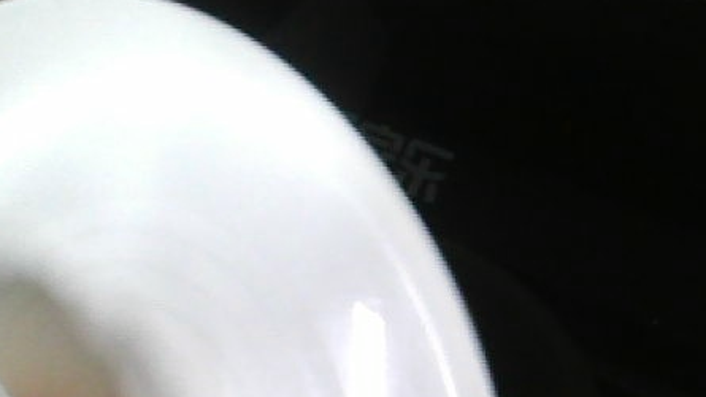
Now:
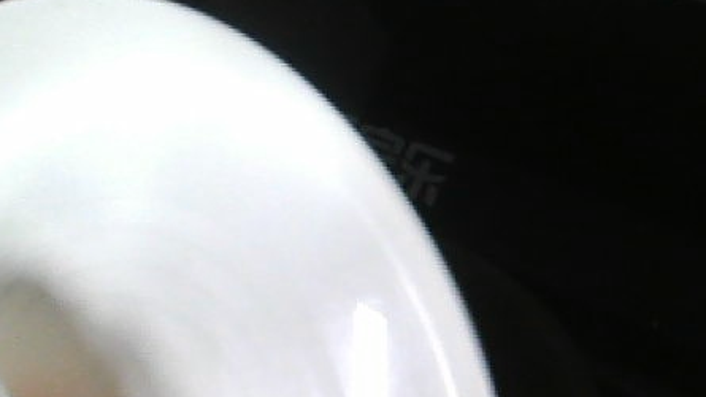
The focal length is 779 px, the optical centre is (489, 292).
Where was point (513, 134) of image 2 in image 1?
[513, 132]
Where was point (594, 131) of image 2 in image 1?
[594, 128]
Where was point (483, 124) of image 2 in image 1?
[483, 122]
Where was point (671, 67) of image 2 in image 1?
[672, 65]
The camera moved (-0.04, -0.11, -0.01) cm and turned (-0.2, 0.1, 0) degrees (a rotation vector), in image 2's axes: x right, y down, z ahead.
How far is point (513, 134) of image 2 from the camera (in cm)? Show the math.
Match in image 1: (513, 132)
Lens distortion: small
Without the rotation = (513, 132) rotated by (0.2, -0.1, 0) degrees = (512, 129)
Parallax in y = 129 - 134 = -5 px, too small to triangulate
Depth by eye ≈ 20.4 cm
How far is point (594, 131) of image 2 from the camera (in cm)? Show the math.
Match in image 1: (594, 128)
Lens distortion: small
Without the rotation = (594, 128) rotated by (0.2, -0.1, 0) degrees = (593, 125)
Parallax in y = 125 - 131 = -6 px, too small to triangulate
Depth by eye ≈ 19.9 cm
